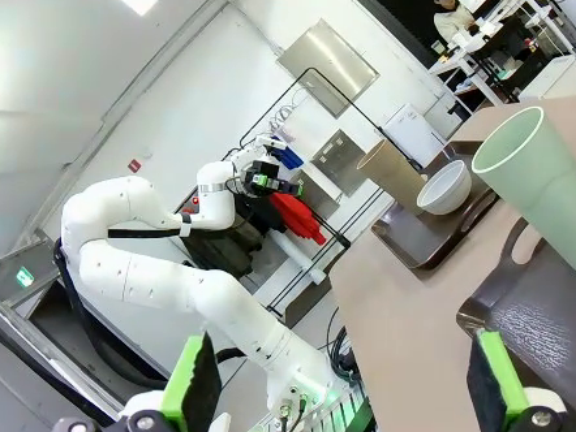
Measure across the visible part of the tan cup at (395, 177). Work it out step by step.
Real size ≈ 7.0 cm
Opposite edges: (386, 190), (408, 163)
Size in the image = √((408 − 386)² + (190 − 163)²) = 35 px
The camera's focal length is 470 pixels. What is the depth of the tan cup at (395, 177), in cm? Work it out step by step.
Depth = focal length × real size ÷ size in the image = 470 × 7.0 ÷ 35 = 94.0 cm
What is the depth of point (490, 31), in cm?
279.6
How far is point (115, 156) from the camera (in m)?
4.316
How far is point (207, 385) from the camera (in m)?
0.123
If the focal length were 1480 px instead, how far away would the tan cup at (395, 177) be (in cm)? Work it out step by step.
Depth = focal length × real size ÷ size in the image = 1480 × 7.0 ÷ 35 = 296.0 cm
